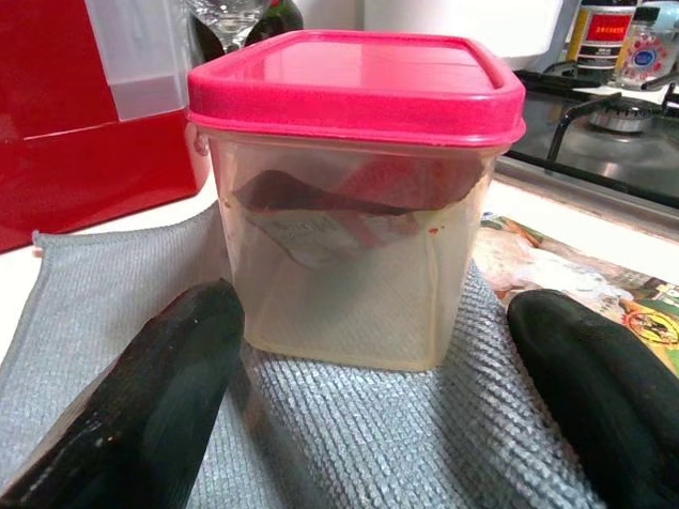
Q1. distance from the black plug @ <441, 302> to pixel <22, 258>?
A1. I can't see the black plug here.

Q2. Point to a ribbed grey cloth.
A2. <350, 448>

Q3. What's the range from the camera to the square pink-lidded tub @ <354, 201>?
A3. The depth is 7.9 cm.

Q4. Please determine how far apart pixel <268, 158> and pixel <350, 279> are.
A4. 3.0 cm

